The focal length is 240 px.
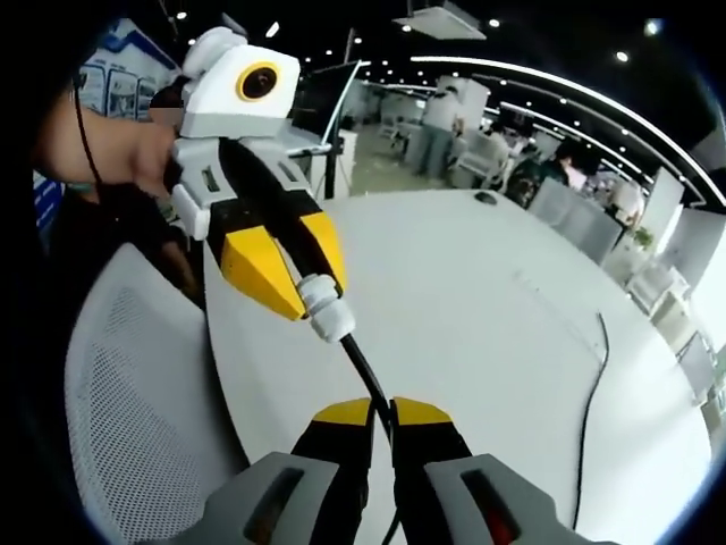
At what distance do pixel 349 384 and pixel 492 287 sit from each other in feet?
1.085

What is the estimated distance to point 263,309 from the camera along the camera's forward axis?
1.029 ft

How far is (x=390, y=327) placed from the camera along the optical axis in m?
0.326

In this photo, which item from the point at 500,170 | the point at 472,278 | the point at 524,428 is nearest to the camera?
the point at 524,428

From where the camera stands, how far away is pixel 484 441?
211 mm

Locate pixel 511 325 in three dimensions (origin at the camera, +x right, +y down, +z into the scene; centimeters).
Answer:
(23.5, 7.3, 35.9)

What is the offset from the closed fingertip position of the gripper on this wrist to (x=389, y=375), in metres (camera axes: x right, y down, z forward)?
(0.015, 0.049, 0.146)

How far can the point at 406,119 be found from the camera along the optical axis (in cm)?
403.1

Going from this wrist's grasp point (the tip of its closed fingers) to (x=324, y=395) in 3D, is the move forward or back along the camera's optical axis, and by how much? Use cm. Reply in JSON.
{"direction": "forward", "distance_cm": 11.4}

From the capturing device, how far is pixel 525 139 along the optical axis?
8.085 ft

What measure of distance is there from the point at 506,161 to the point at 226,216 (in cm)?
331.3

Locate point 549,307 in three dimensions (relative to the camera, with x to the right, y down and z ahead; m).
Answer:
(0.377, 0.053, 0.412)

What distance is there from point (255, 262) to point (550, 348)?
0.449m

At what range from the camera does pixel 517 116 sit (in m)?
2.250

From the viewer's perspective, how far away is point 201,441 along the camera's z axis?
0.524ft

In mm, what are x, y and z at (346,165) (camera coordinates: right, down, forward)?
(-234, -1017, 1904)

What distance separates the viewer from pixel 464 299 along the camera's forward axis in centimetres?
39.2

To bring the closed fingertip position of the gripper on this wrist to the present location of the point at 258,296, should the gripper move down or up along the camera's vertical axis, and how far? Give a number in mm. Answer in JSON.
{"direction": "up", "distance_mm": 55}

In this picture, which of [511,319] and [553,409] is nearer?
[553,409]

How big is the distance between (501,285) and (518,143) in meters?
3.399

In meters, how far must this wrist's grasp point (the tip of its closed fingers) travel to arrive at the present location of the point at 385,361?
0.163

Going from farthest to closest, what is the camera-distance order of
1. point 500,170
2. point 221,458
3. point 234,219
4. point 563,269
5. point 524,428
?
point 500,170 → point 563,269 → point 524,428 → point 221,458 → point 234,219

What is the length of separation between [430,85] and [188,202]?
5.830 m

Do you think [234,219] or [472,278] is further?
[472,278]

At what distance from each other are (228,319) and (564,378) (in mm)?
530

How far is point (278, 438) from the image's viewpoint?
19.2 cm
